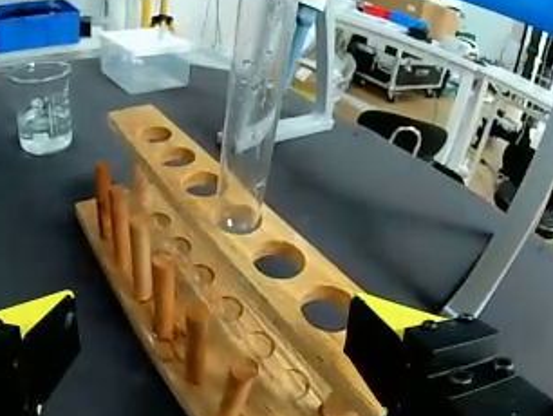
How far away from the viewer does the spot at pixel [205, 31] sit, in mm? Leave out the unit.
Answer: 2474
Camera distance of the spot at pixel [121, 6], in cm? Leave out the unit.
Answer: 184.7
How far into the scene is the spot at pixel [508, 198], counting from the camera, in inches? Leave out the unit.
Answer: 44.9
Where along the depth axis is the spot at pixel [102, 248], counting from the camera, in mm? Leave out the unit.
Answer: 235
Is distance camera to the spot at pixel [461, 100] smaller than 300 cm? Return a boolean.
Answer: true
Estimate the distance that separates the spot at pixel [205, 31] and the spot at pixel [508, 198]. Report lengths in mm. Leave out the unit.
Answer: 2233
